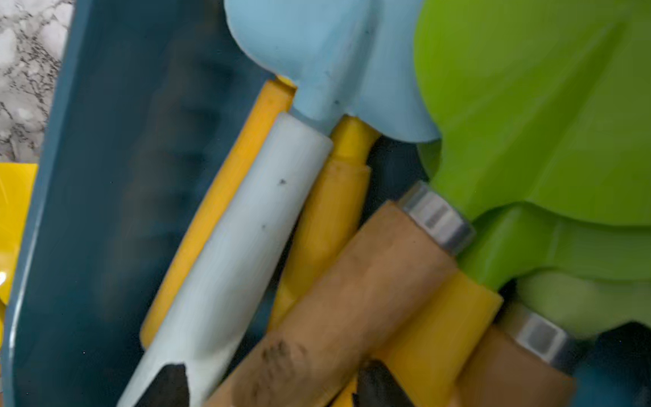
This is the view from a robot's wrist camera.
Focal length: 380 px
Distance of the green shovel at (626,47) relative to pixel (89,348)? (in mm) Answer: 161 mm
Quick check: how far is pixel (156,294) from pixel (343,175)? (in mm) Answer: 83 mm
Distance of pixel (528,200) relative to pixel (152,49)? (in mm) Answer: 102 mm
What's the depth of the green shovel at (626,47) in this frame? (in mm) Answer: 85 mm
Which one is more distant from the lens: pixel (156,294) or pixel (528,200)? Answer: pixel (156,294)
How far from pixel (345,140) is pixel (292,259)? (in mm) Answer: 36 mm
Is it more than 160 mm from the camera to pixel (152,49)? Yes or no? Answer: no
